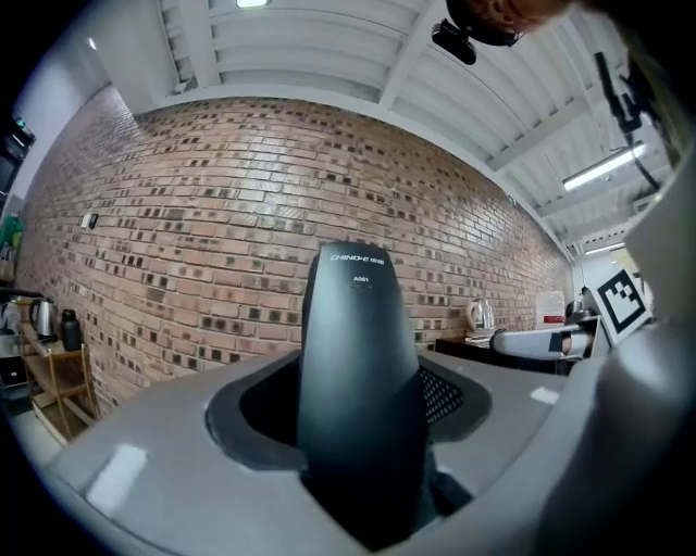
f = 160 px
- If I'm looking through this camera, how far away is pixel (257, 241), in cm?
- 68.6 cm
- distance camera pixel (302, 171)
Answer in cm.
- 81.8 cm
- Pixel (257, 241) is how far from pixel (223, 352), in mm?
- 506 mm
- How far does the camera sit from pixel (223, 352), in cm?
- 54.9 cm
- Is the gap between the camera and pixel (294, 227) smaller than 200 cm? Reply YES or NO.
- YES
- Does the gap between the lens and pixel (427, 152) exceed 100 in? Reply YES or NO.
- NO
